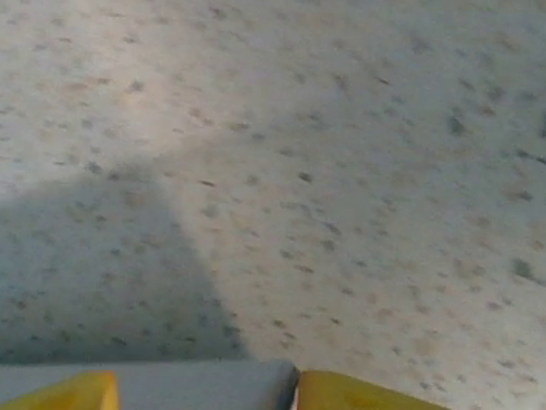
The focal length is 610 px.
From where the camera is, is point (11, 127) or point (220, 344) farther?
point (11, 127)

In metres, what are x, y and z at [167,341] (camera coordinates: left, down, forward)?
(0.030, 0.038, 0.169)

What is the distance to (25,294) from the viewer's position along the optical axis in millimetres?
192

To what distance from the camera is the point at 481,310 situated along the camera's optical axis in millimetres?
132

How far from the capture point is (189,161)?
0.512 ft

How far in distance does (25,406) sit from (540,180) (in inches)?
3.95

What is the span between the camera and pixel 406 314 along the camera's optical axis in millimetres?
139

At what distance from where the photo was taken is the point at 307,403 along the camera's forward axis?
8.7cm

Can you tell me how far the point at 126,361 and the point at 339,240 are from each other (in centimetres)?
7.8

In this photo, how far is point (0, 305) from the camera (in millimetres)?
198

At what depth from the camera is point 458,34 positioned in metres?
0.12

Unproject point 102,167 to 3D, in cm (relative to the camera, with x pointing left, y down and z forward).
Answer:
(4.9, -1.1, 16.9)

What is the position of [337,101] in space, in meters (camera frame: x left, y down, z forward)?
(-0.014, -0.023, 0.137)

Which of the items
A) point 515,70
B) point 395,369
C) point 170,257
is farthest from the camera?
point 170,257

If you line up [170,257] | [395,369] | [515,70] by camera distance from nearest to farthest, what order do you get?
[515,70] → [395,369] → [170,257]

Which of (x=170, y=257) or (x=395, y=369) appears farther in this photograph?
(x=170, y=257)

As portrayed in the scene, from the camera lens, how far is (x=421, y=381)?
0.460ft

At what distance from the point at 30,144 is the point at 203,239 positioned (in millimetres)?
66

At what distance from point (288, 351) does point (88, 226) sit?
0.07 meters

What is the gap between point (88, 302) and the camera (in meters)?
0.18

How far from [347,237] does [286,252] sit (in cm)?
1.6
